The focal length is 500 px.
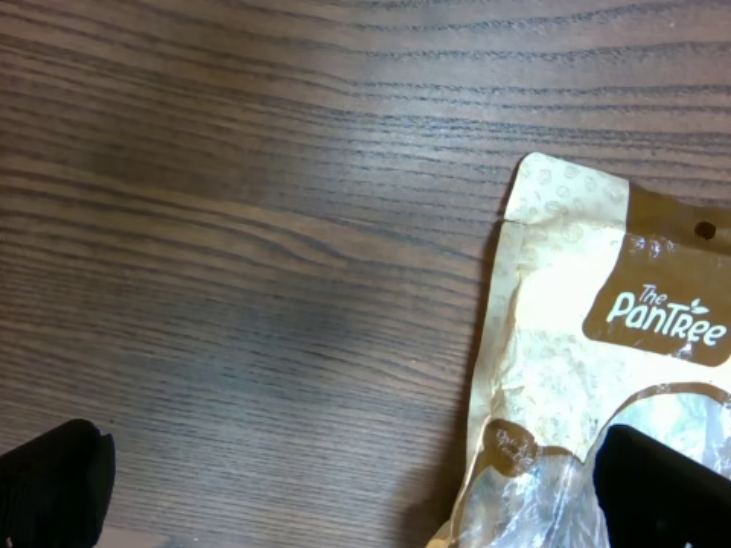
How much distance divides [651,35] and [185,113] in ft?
0.563

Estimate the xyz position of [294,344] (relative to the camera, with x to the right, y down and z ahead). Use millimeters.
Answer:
(-30, 29, 204)

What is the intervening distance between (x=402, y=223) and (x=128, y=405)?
0.456 ft

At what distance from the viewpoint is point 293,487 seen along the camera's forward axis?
225 mm

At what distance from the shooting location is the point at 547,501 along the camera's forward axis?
7.93 inches

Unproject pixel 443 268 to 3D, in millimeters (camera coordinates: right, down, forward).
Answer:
(31, -2, 201)

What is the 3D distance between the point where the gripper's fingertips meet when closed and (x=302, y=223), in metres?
0.111

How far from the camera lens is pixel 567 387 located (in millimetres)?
199

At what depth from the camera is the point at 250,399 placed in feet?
0.689

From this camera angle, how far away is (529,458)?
0.645 ft

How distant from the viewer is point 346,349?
207 mm

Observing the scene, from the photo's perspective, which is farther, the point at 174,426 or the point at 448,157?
the point at 174,426

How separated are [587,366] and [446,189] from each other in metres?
0.090

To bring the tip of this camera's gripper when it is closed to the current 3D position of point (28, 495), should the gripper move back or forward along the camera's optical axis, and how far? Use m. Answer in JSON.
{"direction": "back", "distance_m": 0.023}

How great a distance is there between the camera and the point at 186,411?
20.9 cm

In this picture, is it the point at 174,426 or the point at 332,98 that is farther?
the point at 174,426

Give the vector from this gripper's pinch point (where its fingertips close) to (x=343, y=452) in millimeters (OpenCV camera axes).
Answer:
(-4, 46, 126)

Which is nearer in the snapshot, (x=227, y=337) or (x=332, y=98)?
(x=332, y=98)

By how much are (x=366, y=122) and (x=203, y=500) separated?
0.594ft

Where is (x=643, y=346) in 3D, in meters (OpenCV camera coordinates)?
(0.112, 0.029, 0.204)

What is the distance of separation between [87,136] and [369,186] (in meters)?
0.105

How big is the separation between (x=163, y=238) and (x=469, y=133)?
0.404 ft

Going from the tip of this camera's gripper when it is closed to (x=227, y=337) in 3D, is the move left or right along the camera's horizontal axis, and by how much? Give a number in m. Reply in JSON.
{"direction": "left", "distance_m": 0.051}

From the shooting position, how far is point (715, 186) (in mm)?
202

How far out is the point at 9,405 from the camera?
0.201 meters
